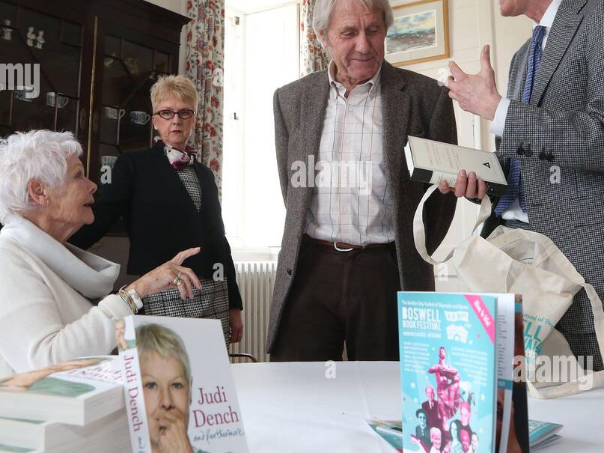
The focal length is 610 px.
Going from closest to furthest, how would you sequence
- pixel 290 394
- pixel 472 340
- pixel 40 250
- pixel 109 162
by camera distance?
pixel 472 340, pixel 290 394, pixel 40 250, pixel 109 162

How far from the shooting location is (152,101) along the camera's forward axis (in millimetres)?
3005

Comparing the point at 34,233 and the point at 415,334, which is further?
the point at 34,233

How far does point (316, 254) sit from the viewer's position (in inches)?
72.7

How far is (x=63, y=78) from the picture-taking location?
9.78 ft

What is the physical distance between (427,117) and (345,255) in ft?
1.80

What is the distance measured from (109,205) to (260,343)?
226 cm

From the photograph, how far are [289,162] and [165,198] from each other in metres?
0.73

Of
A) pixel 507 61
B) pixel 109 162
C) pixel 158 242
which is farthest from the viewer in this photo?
pixel 507 61

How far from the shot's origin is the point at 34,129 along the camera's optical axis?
2.88 meters

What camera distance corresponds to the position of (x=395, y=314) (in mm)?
1799

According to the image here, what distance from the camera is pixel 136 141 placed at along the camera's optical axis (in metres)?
3.32

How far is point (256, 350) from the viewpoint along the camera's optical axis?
4.51 m

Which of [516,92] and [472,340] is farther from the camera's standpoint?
[516,92]

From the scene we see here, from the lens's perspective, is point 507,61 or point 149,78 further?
point 507,61

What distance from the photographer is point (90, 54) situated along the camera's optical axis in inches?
122

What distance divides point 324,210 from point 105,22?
1.98 meters

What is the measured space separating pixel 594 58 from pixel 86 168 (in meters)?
2.44

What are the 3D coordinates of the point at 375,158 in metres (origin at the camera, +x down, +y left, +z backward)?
(-0.22, -0.23, -1.91)

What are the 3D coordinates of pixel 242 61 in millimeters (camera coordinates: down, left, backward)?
(-1425, 508, -5230)

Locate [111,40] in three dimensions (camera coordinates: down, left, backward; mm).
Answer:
(-979, 999, -3216)

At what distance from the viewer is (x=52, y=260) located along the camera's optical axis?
1.44 meters

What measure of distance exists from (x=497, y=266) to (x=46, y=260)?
3.32 ft
